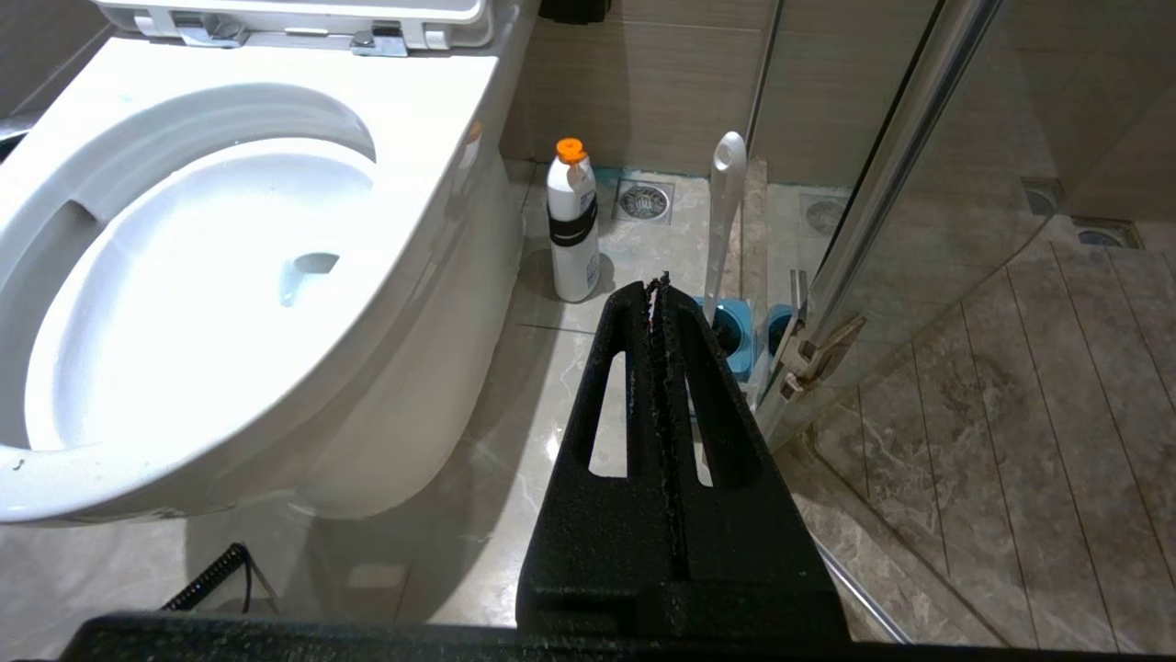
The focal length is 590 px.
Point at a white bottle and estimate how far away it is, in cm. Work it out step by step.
Position in the image: (572, 220)
Edge pixels: (549, 221), (597, 217)
Size in pixels = √((597 - 549)² + (221 - 217)²) = 48 px
True size ≈ 6.6 cm
Depth = focal length × true size / size in pixels = 590 × 6.6 / 48 = 81.1 cm
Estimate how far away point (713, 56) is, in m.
0.873
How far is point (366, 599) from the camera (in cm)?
69.8
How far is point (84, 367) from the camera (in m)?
0.490
